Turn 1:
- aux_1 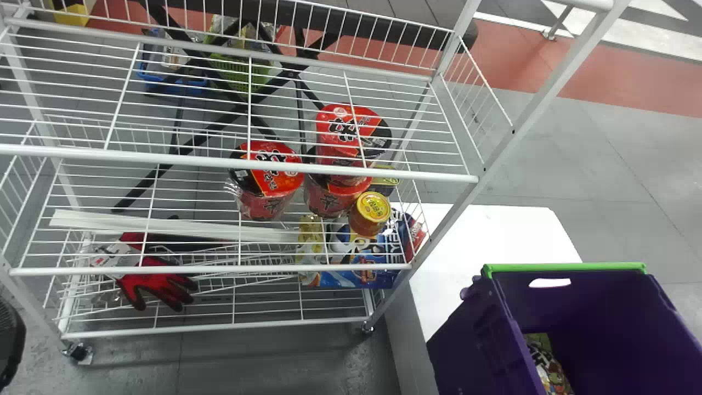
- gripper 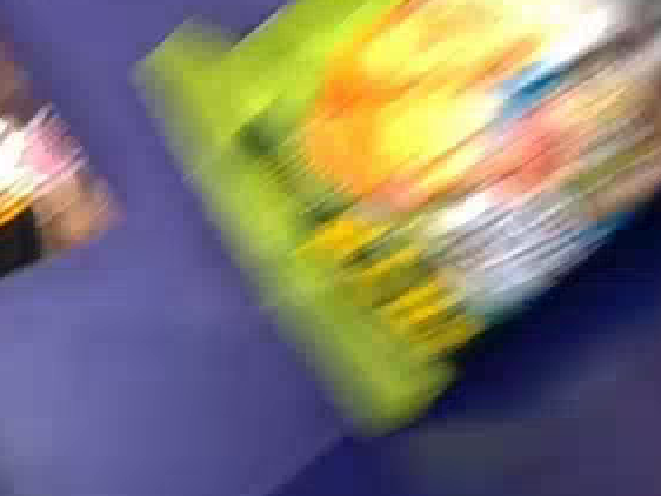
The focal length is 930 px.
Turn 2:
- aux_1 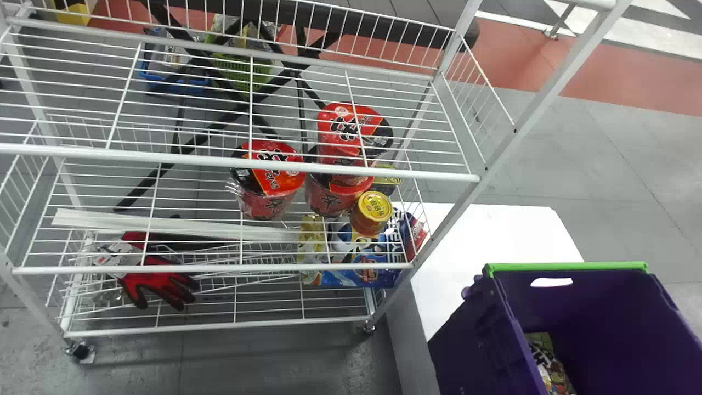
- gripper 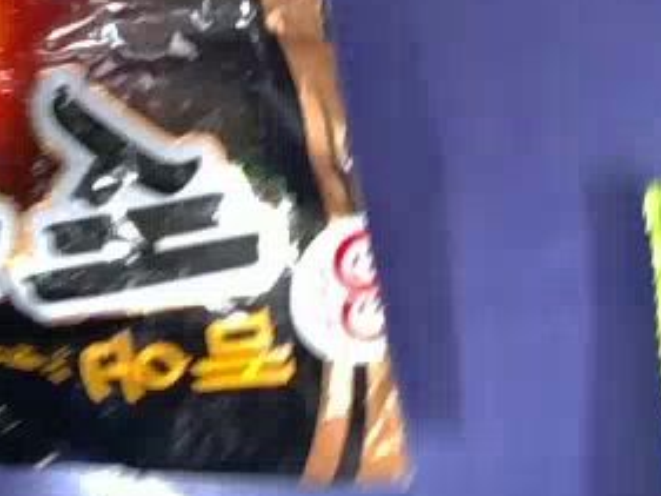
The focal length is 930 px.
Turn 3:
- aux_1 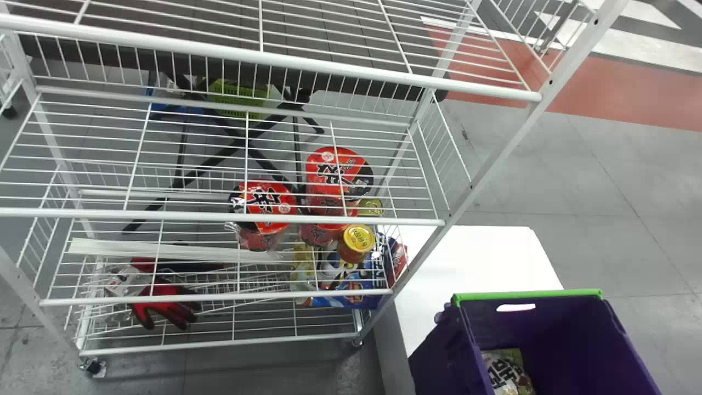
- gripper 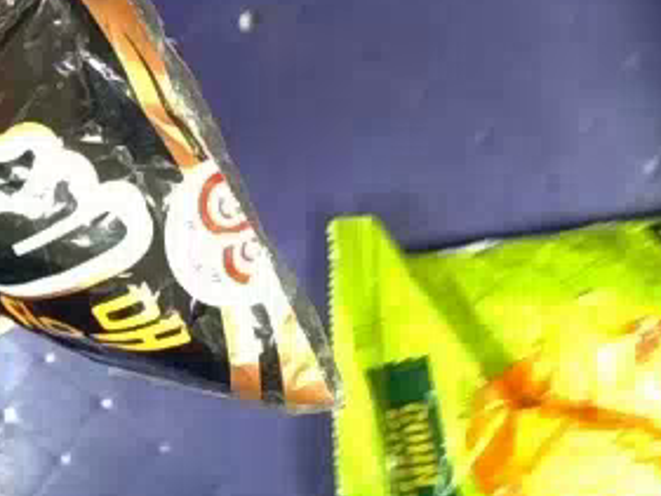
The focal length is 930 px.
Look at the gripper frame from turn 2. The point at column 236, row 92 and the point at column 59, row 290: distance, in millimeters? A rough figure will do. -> Around 48 millimeters.
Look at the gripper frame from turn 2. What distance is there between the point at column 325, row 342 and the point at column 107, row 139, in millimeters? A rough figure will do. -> About 52 millimeters, straight-line.
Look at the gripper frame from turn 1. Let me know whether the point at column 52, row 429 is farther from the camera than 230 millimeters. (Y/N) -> Y
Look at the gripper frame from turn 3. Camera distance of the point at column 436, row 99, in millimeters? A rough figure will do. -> Close to 217 millimeters.
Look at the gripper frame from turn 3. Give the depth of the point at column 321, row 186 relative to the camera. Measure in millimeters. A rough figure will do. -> About 216 millimeters from the camera.
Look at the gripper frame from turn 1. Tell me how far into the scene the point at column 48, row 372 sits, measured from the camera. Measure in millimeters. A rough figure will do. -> Looks like 355 millimeters.
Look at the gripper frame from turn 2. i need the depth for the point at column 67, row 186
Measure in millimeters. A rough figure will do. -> The depth is 161 millimeters.
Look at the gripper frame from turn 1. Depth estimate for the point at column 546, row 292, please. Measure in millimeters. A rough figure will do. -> Roughly 360 millimeters from the viewpoint.
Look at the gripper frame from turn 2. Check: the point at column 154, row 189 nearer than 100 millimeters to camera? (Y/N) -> N
